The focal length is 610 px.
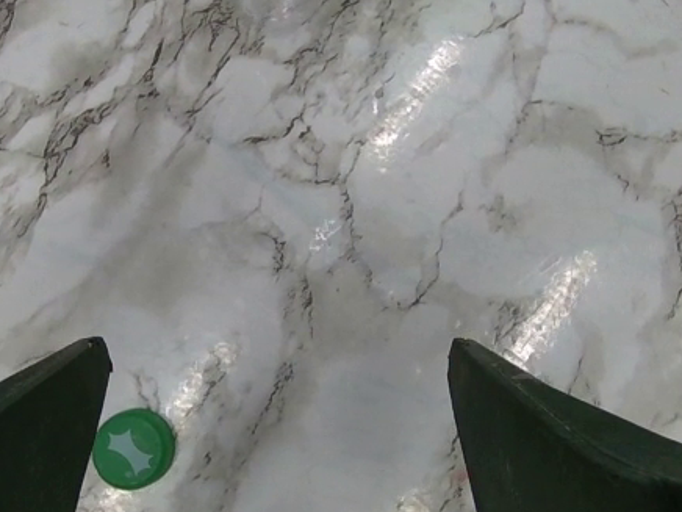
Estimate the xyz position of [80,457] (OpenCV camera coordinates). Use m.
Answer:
(-0.057, 0.044, 0.129)

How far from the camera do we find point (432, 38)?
0.277 meters

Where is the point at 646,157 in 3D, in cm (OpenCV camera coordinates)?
(13.1, -4.2, 27.3)

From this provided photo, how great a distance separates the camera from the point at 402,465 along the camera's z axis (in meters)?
0.240

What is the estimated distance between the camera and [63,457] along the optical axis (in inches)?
4.70

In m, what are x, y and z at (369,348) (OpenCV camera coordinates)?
(0.011, 0.037, 0.248)

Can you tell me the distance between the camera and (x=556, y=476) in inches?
3.52

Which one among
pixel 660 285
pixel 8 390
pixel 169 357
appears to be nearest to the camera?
pixel 8 390

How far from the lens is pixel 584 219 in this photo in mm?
265

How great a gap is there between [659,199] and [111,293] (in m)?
0.234

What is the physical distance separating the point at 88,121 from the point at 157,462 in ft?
0.477

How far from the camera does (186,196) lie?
25.5 centimetres

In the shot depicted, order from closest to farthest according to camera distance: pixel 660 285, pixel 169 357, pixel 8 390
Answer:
pixel 8 390
pixel 169 357
pixel 660 285

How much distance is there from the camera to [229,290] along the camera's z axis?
249 millimetres

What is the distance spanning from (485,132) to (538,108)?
0.026m

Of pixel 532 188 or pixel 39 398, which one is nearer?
pixel 39 398

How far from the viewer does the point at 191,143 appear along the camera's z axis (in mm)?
259

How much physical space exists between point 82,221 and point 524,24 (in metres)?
0.212

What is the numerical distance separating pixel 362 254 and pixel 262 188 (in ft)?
0.165

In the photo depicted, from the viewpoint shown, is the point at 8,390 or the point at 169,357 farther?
the point at 169,357

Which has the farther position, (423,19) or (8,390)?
(423,19)

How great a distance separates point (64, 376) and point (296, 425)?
0.132 metres

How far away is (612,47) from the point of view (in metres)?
0.282
